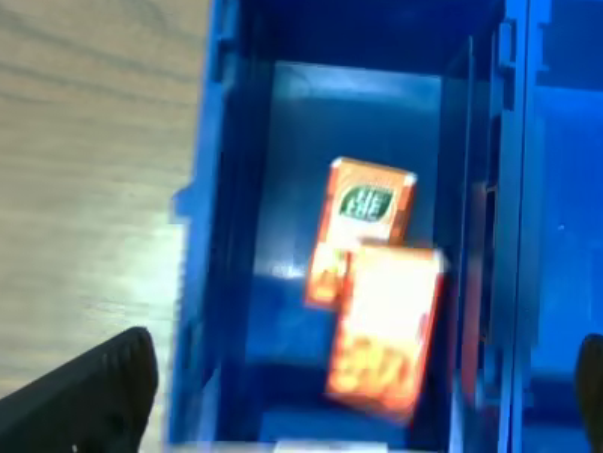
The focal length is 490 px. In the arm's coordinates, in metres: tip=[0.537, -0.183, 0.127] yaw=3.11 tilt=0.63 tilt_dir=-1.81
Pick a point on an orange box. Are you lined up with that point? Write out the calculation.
Orange box: pixel (393, 279)
Going straight down, the gripper lands at: (336, 316)
Gap right in the image ≈ 0.020 m
Gap up in the image ≈ 0.014 m
Image right, in the arm's axes = (cos(yaw), sin(yaw)) = (cos(3.11), sin(3.11)) = (-1.000, 0.032)
Image up, in the arm's axes = (-sin(yaw), cos(yaw)) = (-0.032, -1.000)
Move = gap right × image right + gap up × image up = 0.020 × (-1.000, 0.032) + 0.014 × (-0.032, -1.000) = (-0.020, -0.013) m
New position = tip + move = (0.537, -0.183) + (-0.020, -0.013) = (0.517, -0.196) m
Length of the move = √((-0.020)² + (-0.013)²) = 0.024 m
Lined up (within 0.02 m)? 0.024 ≥ 0.02, so no
